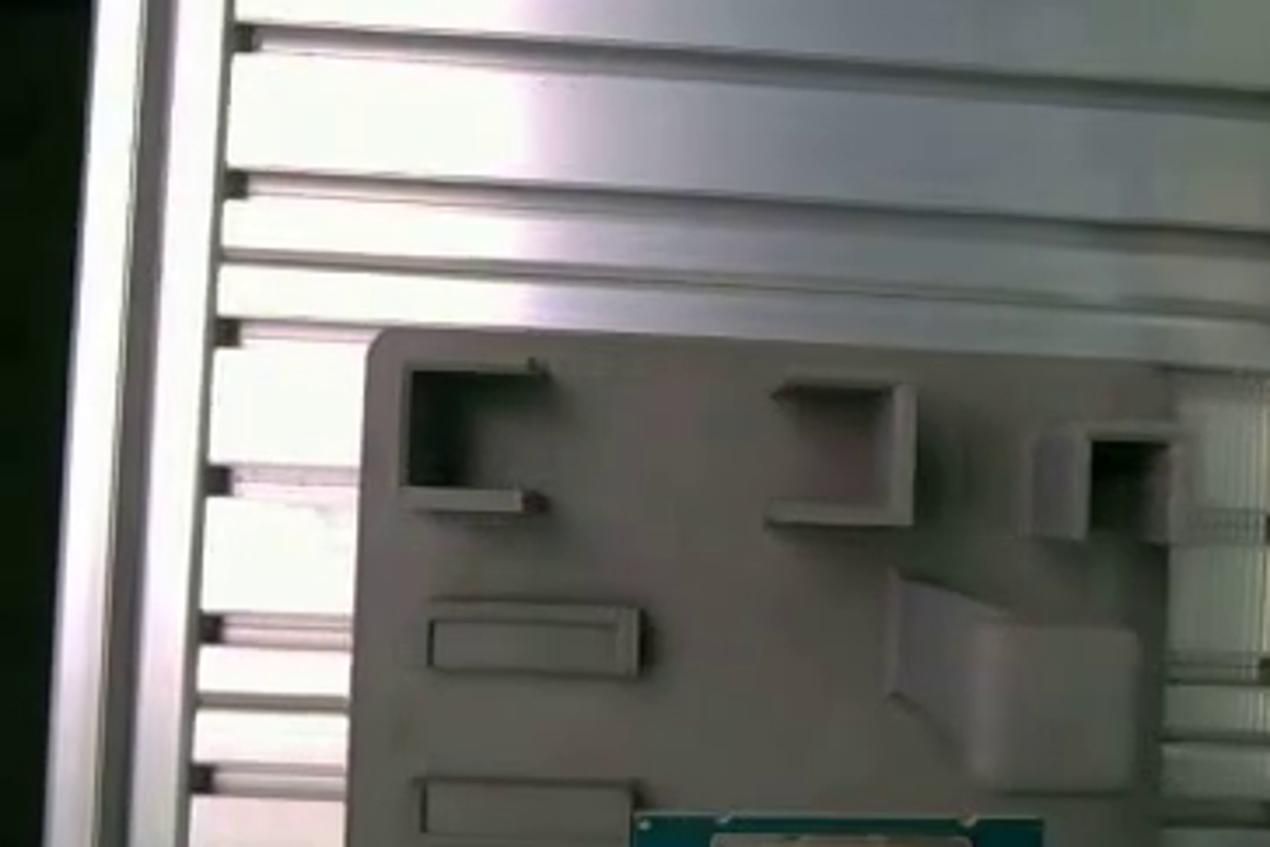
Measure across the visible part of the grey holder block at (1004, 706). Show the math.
Physical size ≈ 2.8 cm
Edges: (987, 784), (1024, 624)
Apparent size = √((1024 − 987)² + (784 − 624)²) = 164 px
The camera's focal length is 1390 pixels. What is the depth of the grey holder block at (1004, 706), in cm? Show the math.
Distance = focal length × physical size / apparent size = 1390 × 2.8 / 164 = 23.7 cm
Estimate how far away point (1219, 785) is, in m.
0.38
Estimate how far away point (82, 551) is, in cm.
36.5
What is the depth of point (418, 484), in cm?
33.8
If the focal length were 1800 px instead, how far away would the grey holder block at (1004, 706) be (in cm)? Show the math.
Distance = focal length × physical size / apparent size = 1800 × 2.8 / 164 = 30.7 cm
